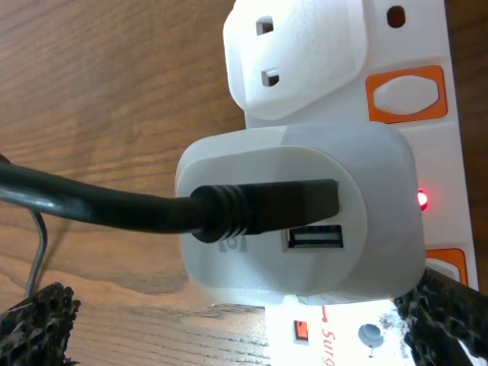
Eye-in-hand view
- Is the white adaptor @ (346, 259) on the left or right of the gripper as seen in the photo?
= right
